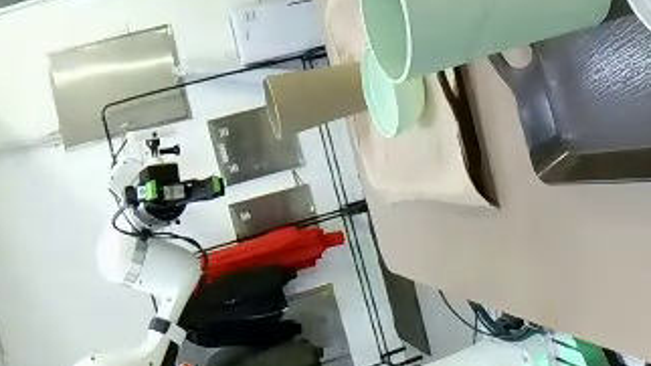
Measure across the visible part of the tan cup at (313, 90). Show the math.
Actual size ≈ 7.0 cm
Edge pixels: (310, 72), (320, 123)
Size in pixels = √((320 - 310)² + (123 - 72)²) = 52 px
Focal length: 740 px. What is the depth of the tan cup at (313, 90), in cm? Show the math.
Distance from the camera = focal length · actual size / size in pixels = 740 · 7.0 / 52 = 99.6 cm
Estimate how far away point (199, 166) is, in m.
4.263
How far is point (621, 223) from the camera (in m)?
0.568
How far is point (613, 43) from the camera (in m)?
0.500
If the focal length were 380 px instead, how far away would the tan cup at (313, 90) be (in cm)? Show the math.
Distance from the camera = focal length · actual size / size in pixels = 380 · 7.0 / 52 = 51.2 cm
